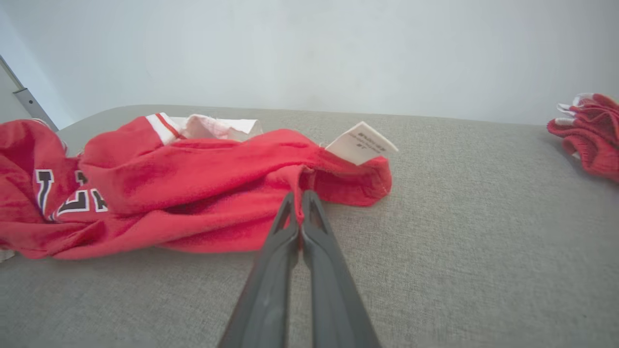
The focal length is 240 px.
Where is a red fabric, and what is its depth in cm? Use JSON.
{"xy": [192, 192], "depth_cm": 15.6}
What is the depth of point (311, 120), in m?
0.353
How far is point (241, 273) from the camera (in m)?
0.163
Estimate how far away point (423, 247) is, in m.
0.164
